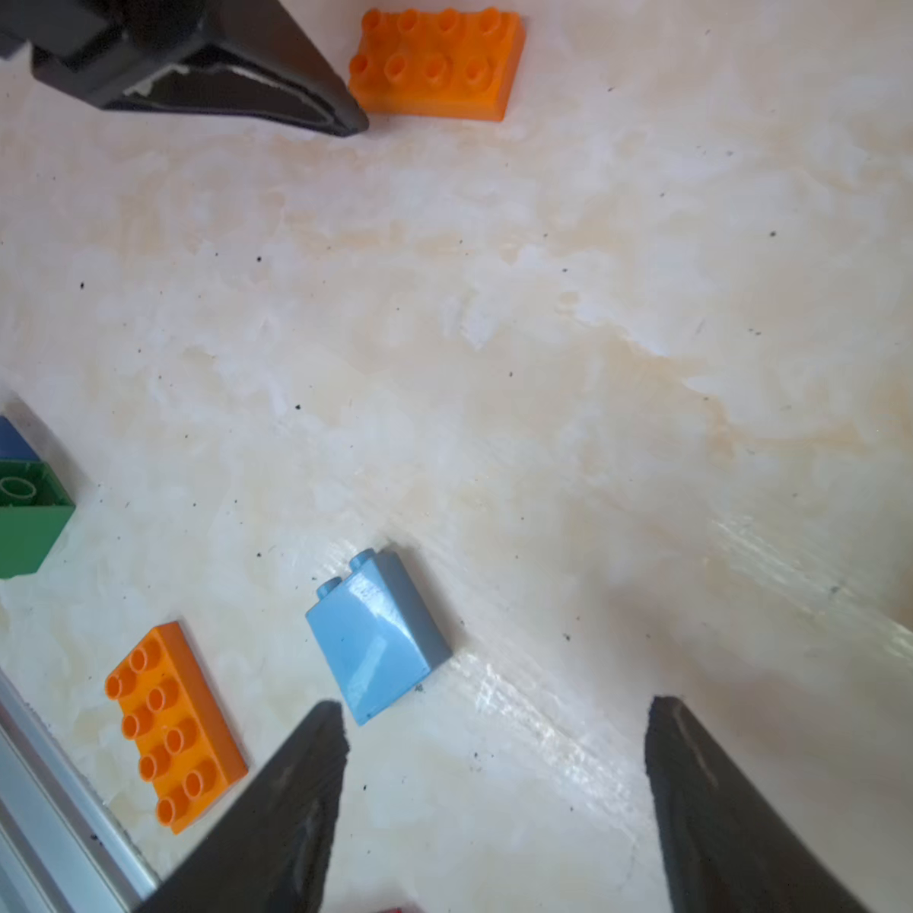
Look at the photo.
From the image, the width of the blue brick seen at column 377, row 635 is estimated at 4 cm.
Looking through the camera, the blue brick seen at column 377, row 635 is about 16 cm away.
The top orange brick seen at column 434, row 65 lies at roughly 18 cm from the camera.
